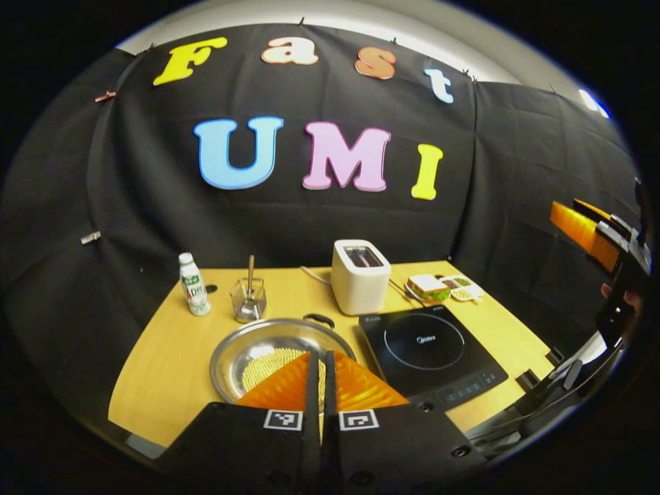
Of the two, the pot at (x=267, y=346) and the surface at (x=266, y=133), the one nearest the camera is the pot at (x=267, y=346).
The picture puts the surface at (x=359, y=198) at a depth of 92 cm.
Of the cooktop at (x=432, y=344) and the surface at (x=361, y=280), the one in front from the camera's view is the cooktop at (x=432, y=344).
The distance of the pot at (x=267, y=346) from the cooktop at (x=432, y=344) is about 36 cm.
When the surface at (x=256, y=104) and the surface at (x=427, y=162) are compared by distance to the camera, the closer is the surface at (x=256, y=104).
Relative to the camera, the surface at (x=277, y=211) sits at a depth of 85 cm.
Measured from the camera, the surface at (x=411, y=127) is 82 cm away.
